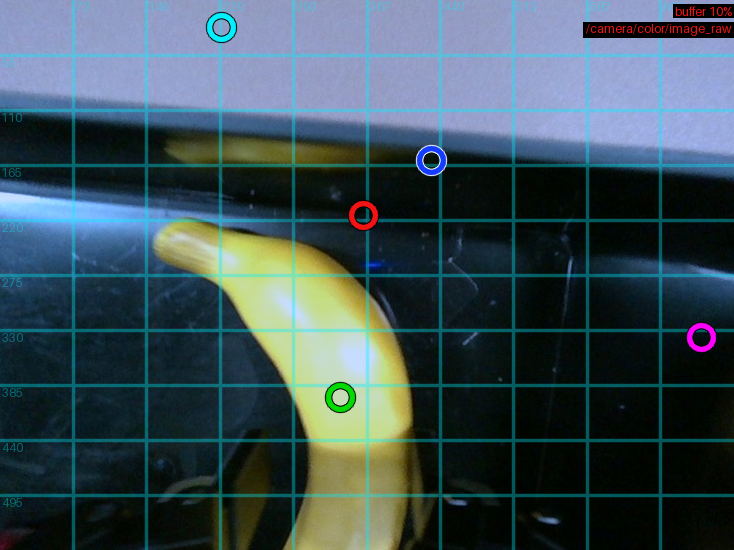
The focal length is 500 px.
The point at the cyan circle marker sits 18 centimeters from the camera.
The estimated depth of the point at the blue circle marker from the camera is 9 centimeters.
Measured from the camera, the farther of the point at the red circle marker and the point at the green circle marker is the point at the red circle marker.
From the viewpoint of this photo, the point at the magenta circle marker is 12 centimeters away.
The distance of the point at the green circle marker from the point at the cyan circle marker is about 14 centimeters.
